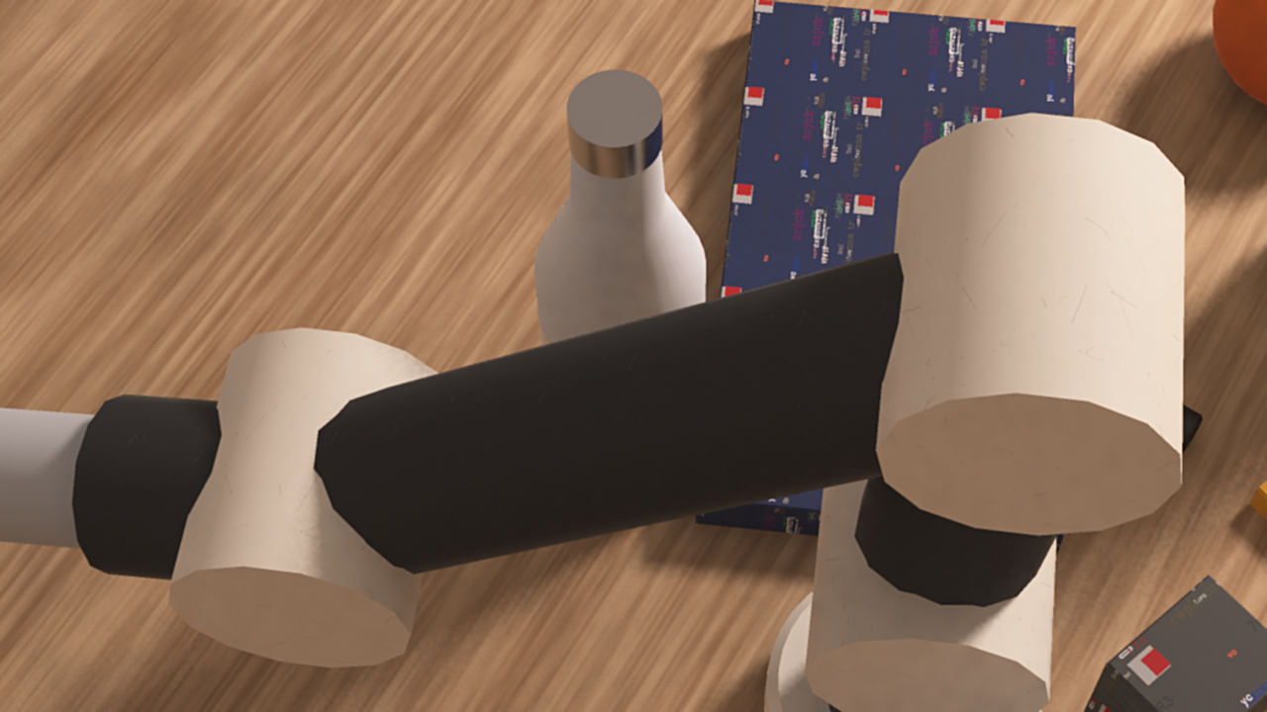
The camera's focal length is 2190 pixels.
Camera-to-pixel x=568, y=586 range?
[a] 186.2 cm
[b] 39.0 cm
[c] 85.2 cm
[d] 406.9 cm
[c]

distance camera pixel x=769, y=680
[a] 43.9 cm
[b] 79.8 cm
[b]

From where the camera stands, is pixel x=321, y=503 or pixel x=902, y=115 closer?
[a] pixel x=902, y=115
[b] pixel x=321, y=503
[b]

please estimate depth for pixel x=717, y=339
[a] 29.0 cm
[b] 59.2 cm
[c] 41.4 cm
[b]

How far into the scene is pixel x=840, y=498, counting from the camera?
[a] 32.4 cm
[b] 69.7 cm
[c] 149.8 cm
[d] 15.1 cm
[b]

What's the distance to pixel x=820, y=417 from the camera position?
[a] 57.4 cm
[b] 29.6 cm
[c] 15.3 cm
[a]

